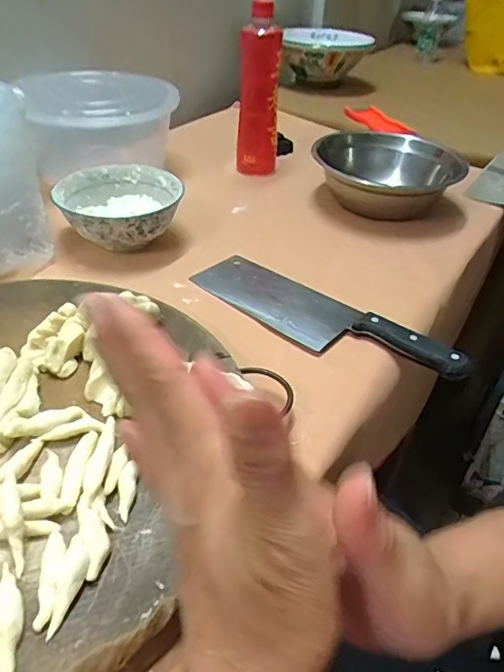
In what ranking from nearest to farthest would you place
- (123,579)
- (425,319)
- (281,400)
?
(123,579), (281,400), (425,319)

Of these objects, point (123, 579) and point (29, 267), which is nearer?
point (123, 579)

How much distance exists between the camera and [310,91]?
3.463 feet

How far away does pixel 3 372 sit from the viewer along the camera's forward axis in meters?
0.360

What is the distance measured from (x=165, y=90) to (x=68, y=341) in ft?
1.631

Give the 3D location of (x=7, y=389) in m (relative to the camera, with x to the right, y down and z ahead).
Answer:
(-0.164, 0.036, 0.353)

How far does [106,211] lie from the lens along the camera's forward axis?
0.661 meters

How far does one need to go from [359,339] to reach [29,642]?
0.364 m

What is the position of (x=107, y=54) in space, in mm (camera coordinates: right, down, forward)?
(-308, -603, 1122)

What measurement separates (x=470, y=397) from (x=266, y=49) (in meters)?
0.708

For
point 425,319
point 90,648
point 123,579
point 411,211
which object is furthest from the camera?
point 425,319

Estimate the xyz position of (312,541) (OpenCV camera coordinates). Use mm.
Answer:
(18, 61, 157)

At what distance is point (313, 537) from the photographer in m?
0.157

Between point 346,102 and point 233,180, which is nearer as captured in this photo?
point 233,180

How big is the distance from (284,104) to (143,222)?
0.599 m

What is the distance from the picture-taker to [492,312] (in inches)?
35.42

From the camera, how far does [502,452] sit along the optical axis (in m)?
1.020

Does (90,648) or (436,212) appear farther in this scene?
(436,212)

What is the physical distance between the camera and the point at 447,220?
0.721 metres

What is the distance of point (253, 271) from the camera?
598mm

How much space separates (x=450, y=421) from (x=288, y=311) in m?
0.654

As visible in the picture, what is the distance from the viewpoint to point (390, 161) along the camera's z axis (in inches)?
33.13

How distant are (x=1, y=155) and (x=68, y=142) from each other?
228 mm
